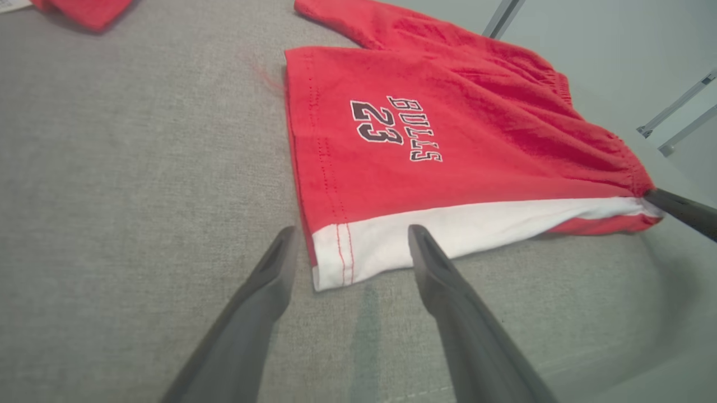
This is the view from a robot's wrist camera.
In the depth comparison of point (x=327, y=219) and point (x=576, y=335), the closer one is point (x=327, y=219).
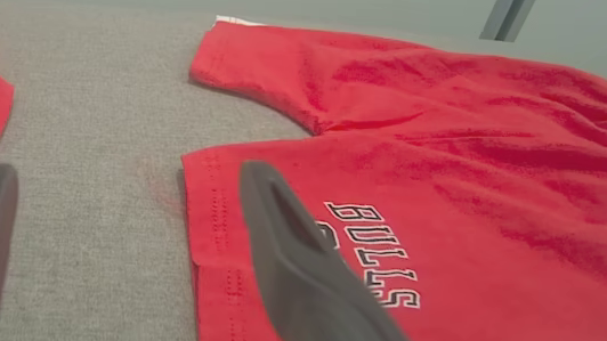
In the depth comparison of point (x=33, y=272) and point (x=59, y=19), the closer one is point (x=33, y=272).
